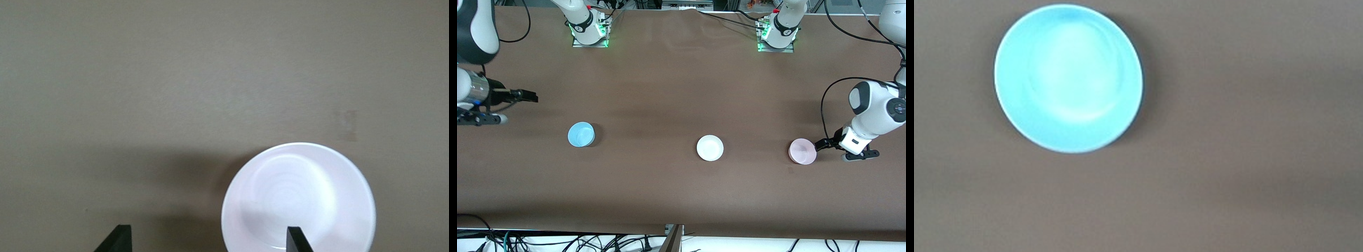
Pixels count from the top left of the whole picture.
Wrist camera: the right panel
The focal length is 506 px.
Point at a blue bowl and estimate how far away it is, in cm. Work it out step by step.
Location: (1067, 77)
Edges: (993, 78), (1143, 78)
Size in the image = 1143 - 993 = 150 px
Actual size ≈ 12.1 cm
Depth = focal length * actual size / size in the image = 506 * 12.1 / 150 = 40.8 cm
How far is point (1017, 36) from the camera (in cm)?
40.2
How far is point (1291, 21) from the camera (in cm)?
42.3
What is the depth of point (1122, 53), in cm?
42.1
